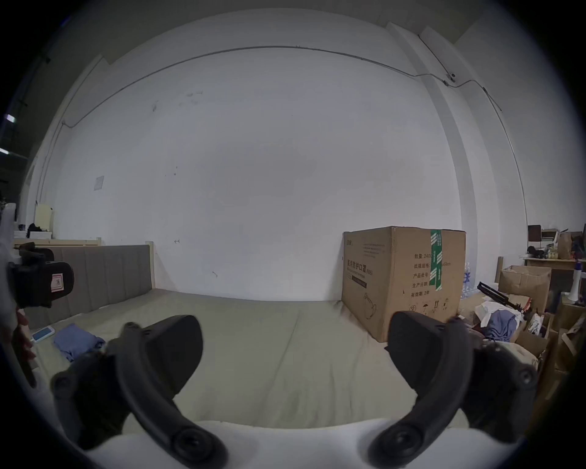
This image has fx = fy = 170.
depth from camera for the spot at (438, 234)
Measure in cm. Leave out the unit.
61.2
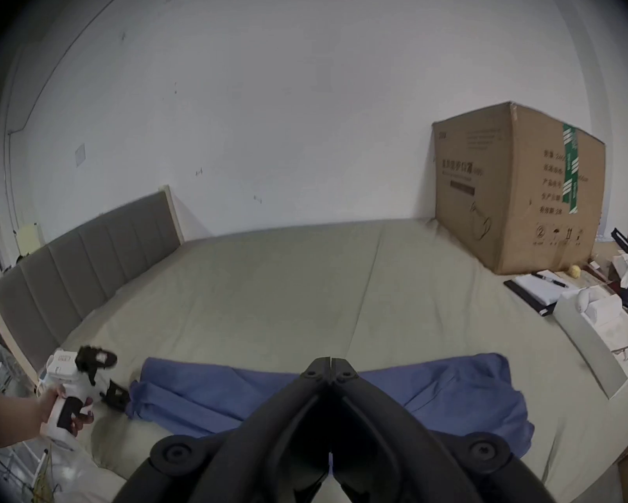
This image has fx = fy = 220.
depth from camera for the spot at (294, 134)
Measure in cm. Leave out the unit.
100.0
